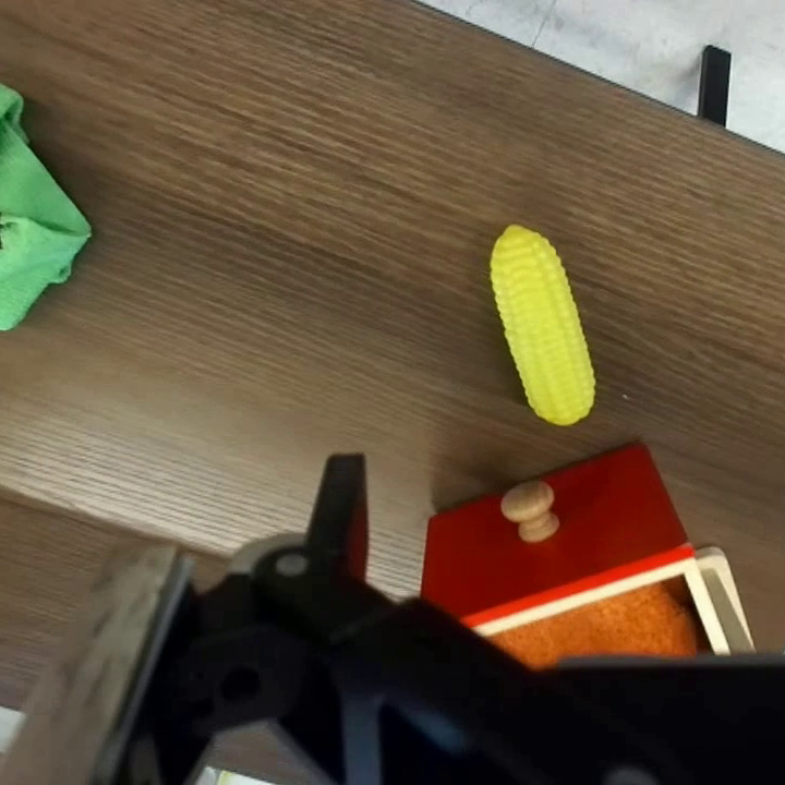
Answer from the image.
the toy corn cob at <544, 326> longest visible dimension:
8.9 centimeters
the round wooden knob at <529, 509> depth value:
36.0 centimeters
the toy corn cob at <544, 326> span across:
3.2 centimeters
